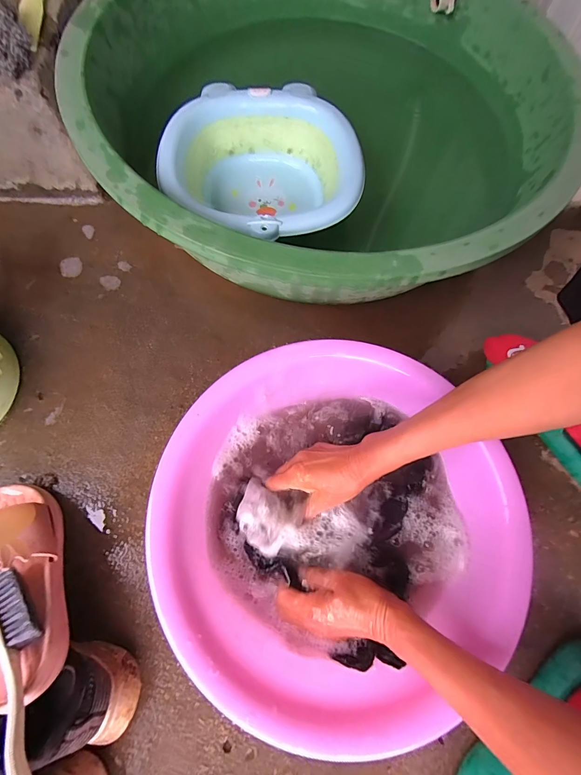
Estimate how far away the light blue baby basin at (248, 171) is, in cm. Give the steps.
Edge pixels: (156, 164), (364, 164)
Real span ≈ 31.0 cm
Span in the image = 364 - 156 = 208 px
Focal length ≈ 350 px
Depth = focal length × real span / span in the image = 350 × 31.0 / 208 = 52.2 cm
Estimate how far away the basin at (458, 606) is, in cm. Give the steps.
Edge pixels: (335, 338), (335, 762)
Real span ≈ 49.8 cm
Span in the image = 762 - 338 = 424 px
Depth = focal length × real span / span in the image = 350 × 49.8 / 424 = 41.1 cm
